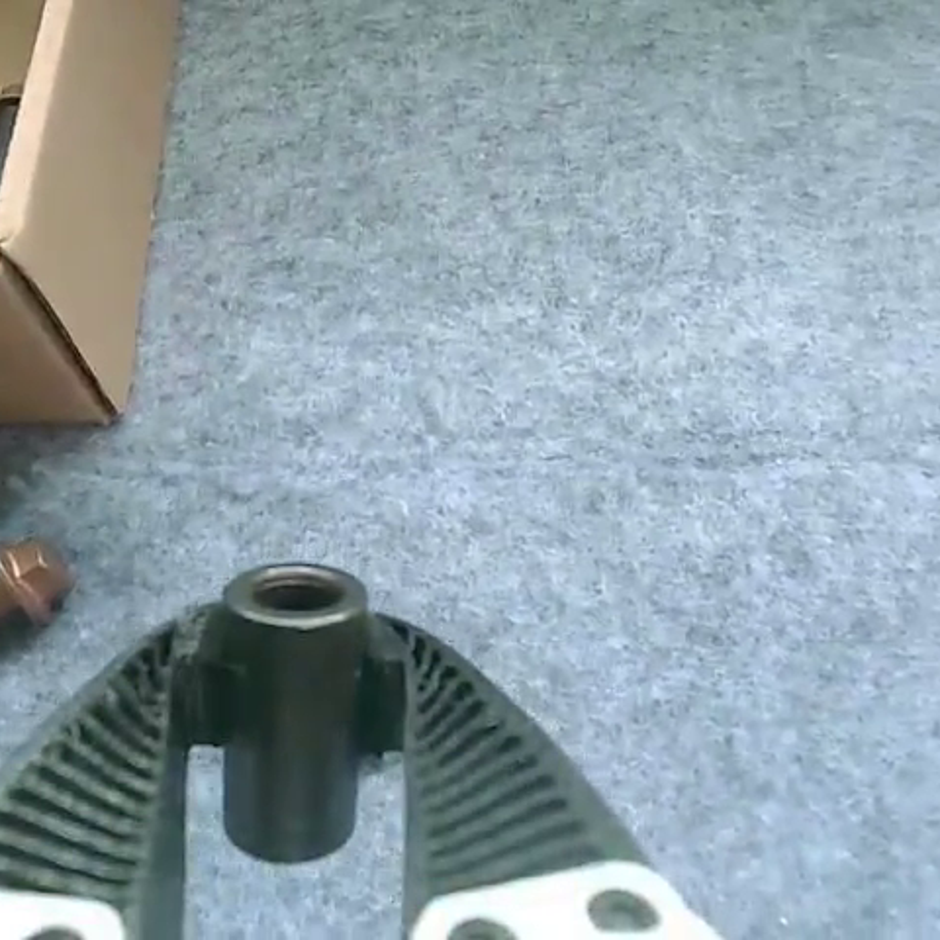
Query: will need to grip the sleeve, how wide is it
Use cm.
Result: 2.2 cm
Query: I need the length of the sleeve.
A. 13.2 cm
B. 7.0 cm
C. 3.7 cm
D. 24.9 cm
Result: C.
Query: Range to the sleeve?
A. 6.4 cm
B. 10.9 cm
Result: B.
